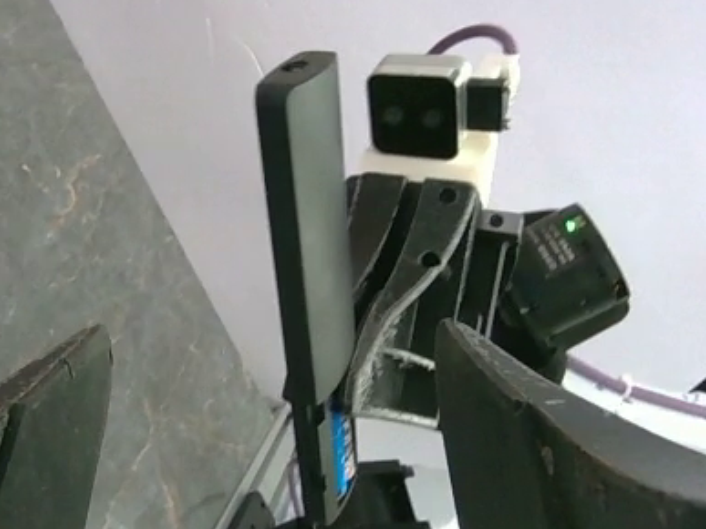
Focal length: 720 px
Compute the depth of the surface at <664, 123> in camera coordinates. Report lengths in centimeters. 77.6
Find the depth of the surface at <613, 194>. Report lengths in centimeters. 79.3
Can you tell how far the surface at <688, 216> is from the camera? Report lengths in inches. 31.2
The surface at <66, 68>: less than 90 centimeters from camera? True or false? True
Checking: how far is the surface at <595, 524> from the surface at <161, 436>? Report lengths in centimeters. 52.0
